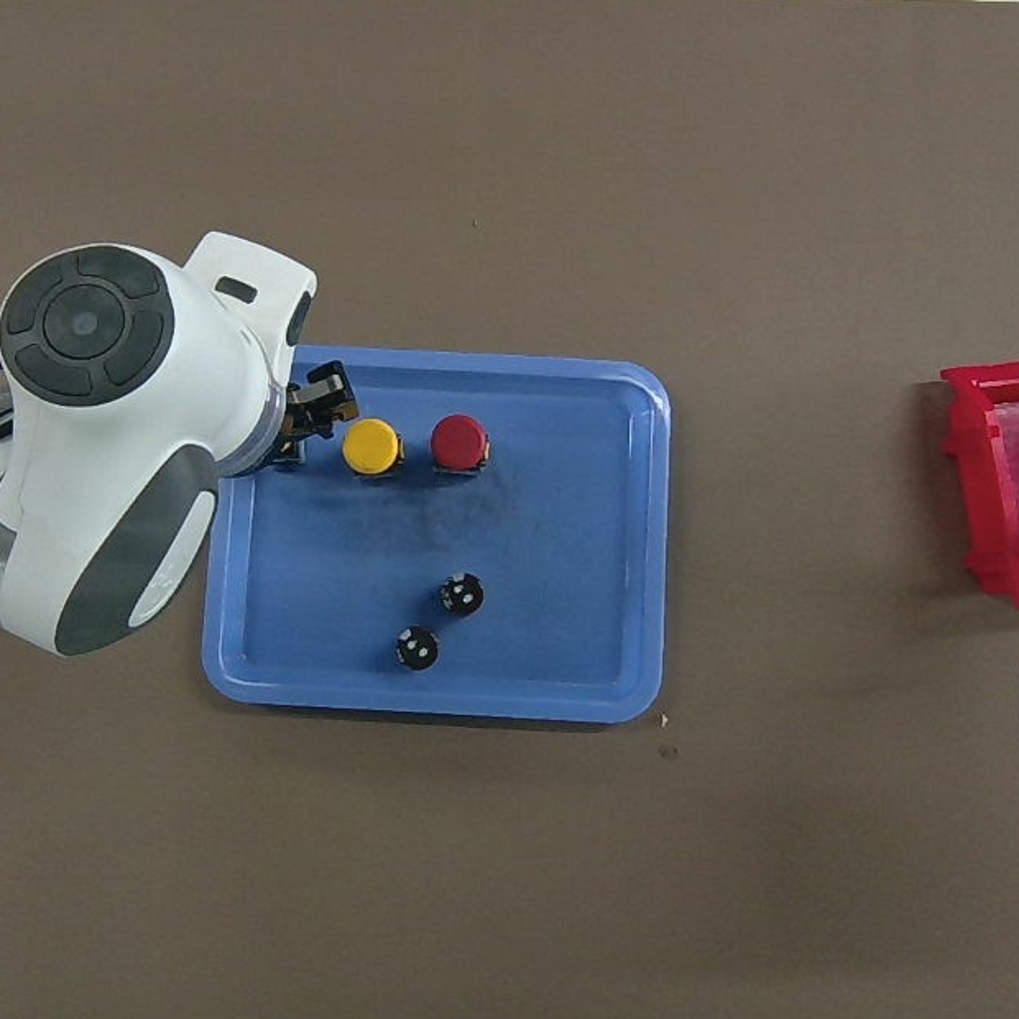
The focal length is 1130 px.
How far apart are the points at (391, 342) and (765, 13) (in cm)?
39.6
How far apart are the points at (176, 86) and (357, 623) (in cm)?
44.5
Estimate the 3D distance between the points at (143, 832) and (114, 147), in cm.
52.5
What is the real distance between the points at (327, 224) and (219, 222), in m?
0.085
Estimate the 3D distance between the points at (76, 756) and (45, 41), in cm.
55.6
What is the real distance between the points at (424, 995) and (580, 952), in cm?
11.7
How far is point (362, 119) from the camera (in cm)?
88.8
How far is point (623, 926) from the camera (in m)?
0.817
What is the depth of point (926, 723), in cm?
83.6
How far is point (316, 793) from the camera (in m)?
0.835
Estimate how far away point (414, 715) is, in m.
0.834
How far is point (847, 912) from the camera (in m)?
0.819
